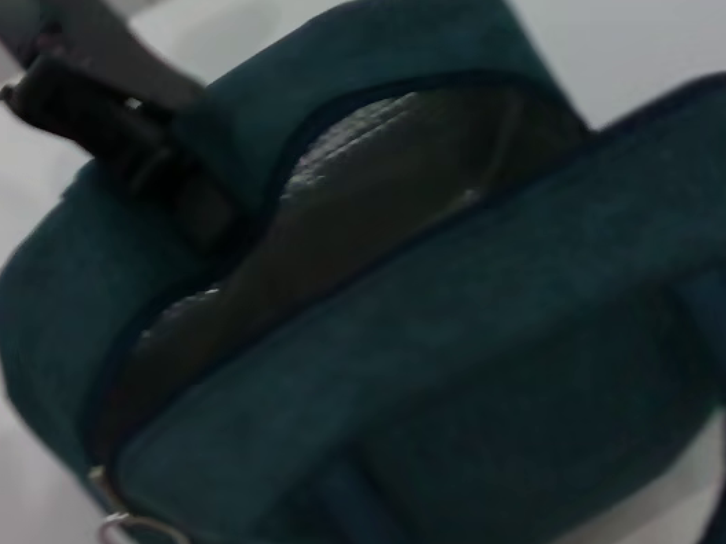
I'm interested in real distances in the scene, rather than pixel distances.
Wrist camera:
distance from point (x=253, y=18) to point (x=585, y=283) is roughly 0.474 m
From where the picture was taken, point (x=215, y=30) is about 0.652 m away.
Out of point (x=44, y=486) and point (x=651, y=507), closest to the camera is point (x=651, y=507).
